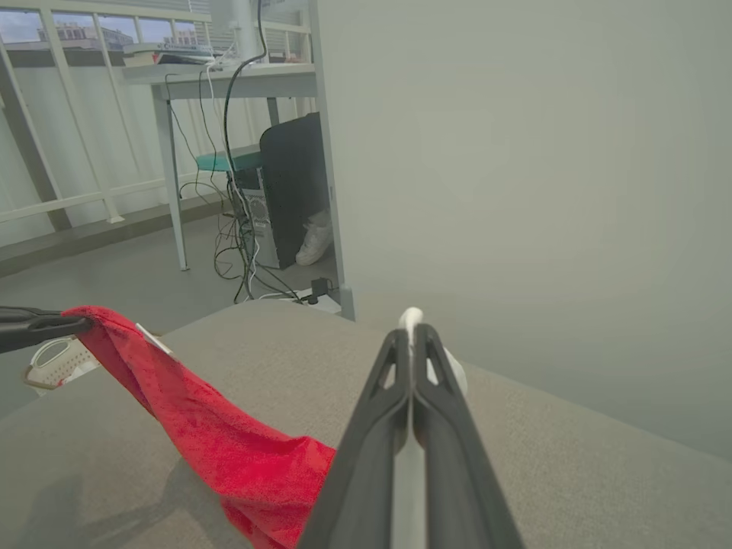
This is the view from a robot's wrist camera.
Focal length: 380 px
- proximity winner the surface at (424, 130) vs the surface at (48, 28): The surface at (424, 130)
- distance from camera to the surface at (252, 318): 656 mm
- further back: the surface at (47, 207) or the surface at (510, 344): The surface at (47, 207)
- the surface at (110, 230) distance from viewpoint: 1744 mm
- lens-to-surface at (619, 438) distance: 398 mm
